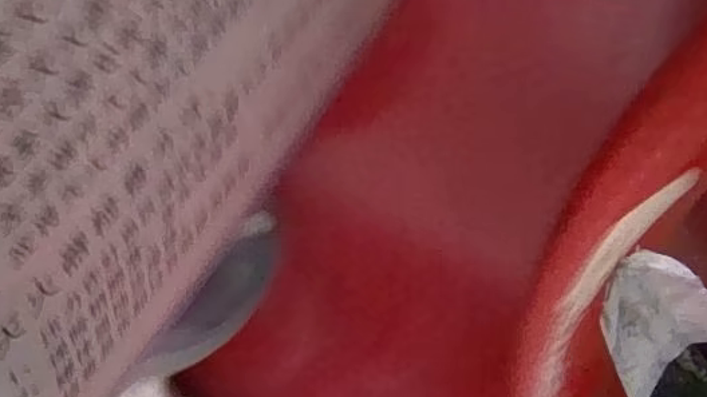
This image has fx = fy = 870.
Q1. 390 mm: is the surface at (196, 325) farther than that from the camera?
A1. nope

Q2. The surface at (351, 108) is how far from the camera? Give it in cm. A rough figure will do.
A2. 28 cm

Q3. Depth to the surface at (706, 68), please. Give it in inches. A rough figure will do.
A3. 6 in

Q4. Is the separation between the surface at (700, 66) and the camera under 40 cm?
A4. yep

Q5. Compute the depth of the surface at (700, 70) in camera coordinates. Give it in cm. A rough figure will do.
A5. 15 cm

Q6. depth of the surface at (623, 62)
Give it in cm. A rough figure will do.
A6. 23 cm

